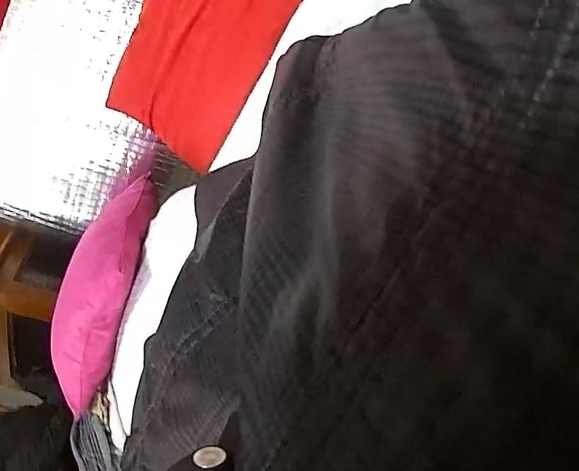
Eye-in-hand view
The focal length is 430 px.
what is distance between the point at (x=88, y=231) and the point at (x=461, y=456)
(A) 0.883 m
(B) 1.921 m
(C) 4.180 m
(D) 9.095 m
A
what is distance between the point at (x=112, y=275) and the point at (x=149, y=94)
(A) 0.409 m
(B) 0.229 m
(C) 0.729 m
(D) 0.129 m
A
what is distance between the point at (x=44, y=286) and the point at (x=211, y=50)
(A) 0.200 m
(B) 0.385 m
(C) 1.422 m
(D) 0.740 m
D
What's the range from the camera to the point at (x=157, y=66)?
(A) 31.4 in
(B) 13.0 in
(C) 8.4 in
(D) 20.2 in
A
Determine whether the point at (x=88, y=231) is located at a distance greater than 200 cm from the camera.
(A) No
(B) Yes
A
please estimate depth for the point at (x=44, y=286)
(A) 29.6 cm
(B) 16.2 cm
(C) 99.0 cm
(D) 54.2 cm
C
